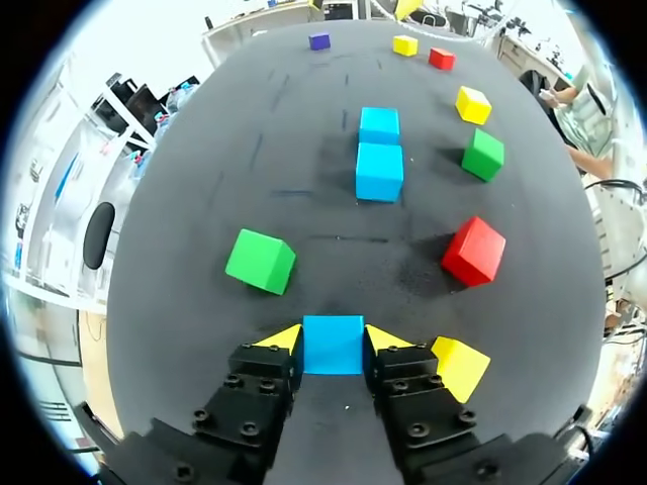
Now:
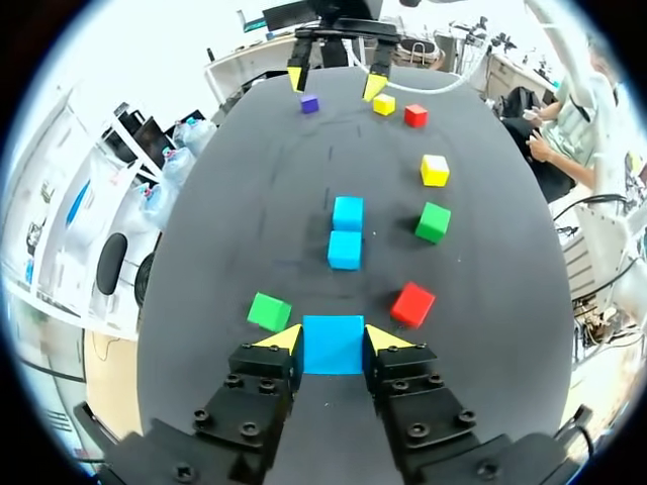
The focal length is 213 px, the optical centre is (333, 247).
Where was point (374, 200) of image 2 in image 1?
[406, 125]
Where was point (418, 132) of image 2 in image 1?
[445, 73]
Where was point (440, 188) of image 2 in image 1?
[479, 125]
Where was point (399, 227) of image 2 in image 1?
[442, 157]
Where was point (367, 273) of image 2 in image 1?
[407, 208]
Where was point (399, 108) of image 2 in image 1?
[422, 52]
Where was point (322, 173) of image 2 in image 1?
[339, 96]
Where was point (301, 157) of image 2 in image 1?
[311, 82]
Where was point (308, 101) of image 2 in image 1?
[319, 37]
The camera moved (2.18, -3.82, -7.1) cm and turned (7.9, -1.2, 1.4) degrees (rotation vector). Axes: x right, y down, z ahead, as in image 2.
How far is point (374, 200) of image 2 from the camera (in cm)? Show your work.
Same point in image 1: (406, 125)
Lens distortion: too large to triangulate
Estimated depth: about 25.9 cm
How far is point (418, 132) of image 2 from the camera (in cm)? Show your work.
Same point in image 1: (445, 73)
Lens distortion: too large to triangulate
Estimated depth: about 30.8 cm
